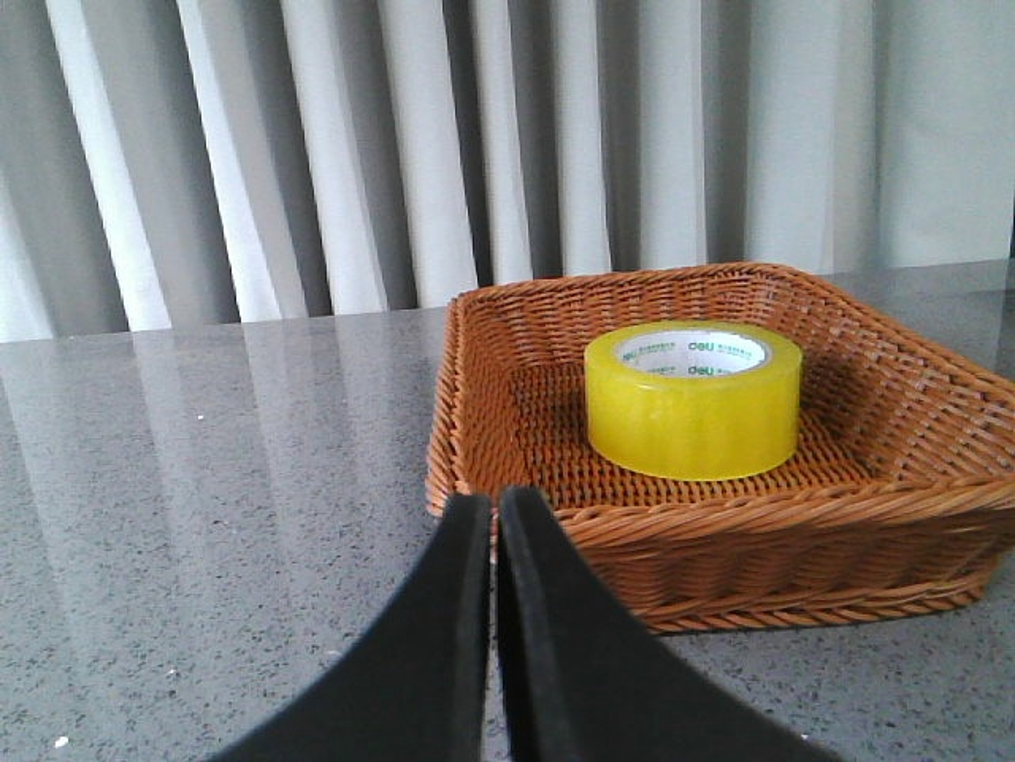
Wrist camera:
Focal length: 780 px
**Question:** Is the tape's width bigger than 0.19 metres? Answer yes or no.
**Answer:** No.

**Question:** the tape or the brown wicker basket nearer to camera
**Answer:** The brown wicker basket.

